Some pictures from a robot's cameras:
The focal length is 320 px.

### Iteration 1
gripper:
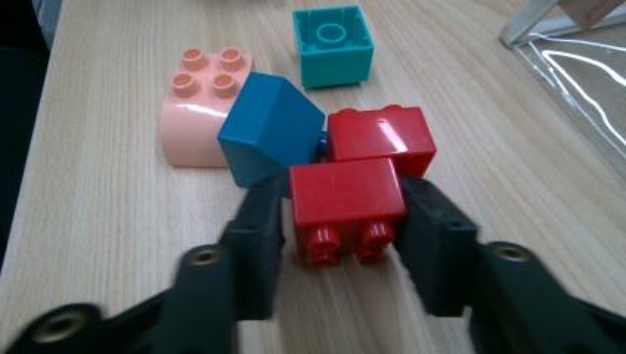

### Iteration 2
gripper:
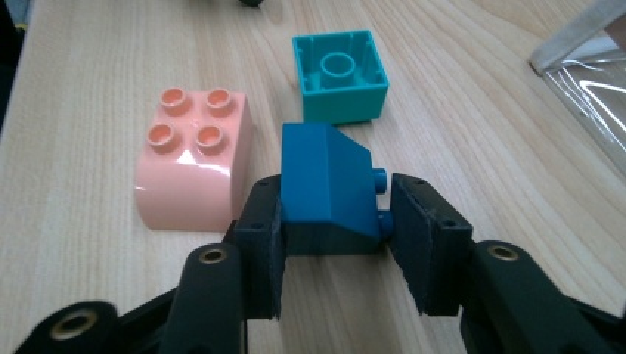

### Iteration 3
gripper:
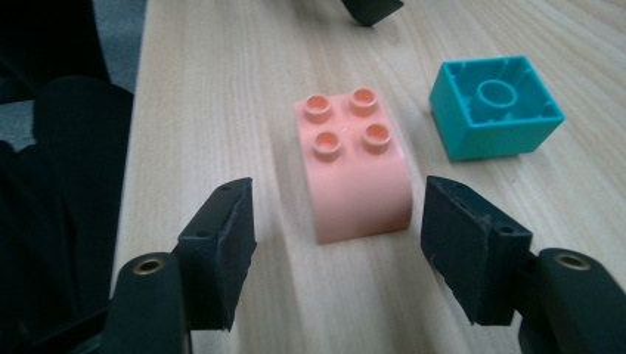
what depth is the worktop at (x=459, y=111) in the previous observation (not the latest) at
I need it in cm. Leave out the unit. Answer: 13.8
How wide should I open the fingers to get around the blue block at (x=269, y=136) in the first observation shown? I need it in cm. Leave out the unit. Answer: 3.3
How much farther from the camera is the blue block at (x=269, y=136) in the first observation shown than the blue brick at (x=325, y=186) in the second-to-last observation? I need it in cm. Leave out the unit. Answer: 2.5
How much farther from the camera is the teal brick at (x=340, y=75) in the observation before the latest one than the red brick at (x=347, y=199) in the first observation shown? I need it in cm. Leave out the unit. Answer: 2.7
